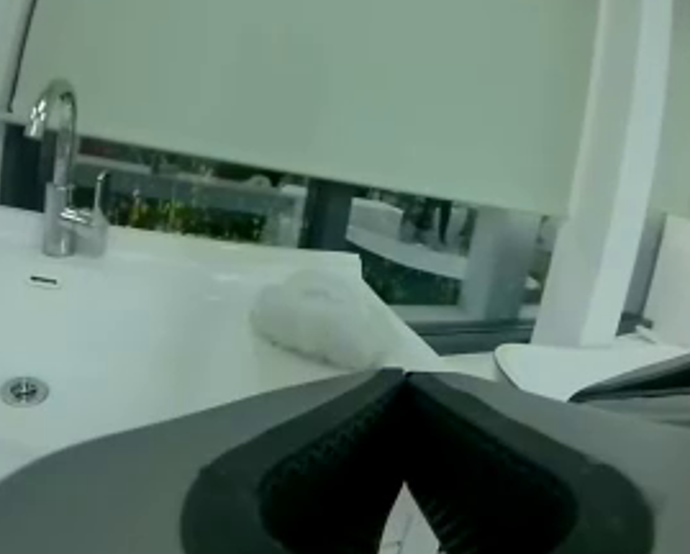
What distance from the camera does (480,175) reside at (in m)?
0.990

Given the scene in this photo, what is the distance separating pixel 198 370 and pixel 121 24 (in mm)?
692

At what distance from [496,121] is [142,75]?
34.77 inches

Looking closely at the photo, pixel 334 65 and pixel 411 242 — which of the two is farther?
pixel 411 242

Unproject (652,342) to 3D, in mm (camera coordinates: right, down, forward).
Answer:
(1475, 397, 1588)

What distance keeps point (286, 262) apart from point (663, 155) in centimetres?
159.0

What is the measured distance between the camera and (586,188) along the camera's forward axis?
1.084 m

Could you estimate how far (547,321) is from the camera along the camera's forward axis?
124.6 cm

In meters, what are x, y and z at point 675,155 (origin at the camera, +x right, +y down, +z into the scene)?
(1.450, -0.469, 1.276)

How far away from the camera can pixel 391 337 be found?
1.715 ft

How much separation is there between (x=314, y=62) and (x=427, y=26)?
0.308 metres

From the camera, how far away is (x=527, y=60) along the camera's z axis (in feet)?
2.984

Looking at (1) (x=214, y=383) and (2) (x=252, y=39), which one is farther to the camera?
(2) (x=252, y=39)

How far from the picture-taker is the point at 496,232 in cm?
151.1

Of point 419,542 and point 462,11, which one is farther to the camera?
point 462,11

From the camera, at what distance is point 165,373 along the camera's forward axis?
16.32 inches

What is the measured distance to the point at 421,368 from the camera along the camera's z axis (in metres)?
0.466
